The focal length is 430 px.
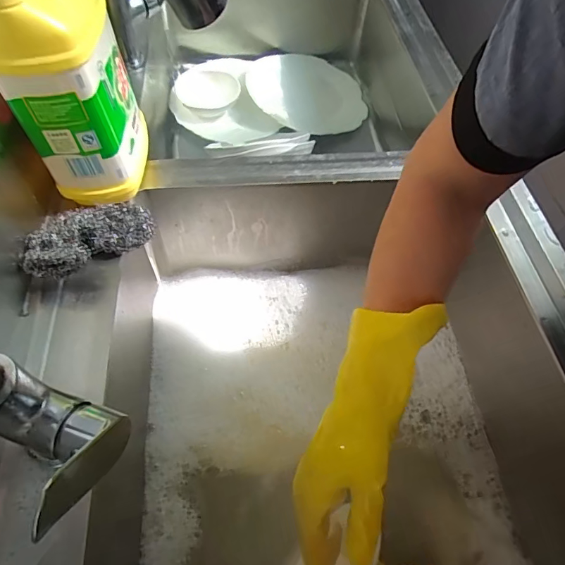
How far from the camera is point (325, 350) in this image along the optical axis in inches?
23.37

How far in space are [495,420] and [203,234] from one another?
1.442ft

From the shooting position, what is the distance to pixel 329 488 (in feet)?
1.205

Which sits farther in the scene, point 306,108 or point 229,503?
point 306,108

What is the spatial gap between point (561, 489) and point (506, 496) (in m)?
0.055

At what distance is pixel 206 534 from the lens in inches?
18.58

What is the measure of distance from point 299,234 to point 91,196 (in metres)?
0.267

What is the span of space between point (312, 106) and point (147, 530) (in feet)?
2.270

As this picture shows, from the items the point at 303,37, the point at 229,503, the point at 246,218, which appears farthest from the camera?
the point at 303,37

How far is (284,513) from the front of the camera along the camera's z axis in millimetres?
493

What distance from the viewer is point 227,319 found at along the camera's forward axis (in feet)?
2.011

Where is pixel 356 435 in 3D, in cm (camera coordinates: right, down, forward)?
(6.3, 13.1, 36.7)

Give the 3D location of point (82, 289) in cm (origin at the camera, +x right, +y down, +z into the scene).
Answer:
(-20.2, 0.7, 43.4)

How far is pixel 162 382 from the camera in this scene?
55.7 cm

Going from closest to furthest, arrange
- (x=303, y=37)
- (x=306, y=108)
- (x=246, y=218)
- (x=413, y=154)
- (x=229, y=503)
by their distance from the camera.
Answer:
(x=413, y=154)
(x=229, y=503)
(x=246, y=218)
(x=306, y=108)
(x=303, y=37)

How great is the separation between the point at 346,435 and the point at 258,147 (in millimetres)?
466

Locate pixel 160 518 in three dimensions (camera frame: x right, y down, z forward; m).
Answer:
(-0.135, 0.262, 0.476)

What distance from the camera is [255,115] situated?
0.721 m

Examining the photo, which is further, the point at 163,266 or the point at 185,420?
the point at 163,266

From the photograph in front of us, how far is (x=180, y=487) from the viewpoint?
49.5 cm

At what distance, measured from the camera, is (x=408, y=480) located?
512 mm

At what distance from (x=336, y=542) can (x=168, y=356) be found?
29.7 cm
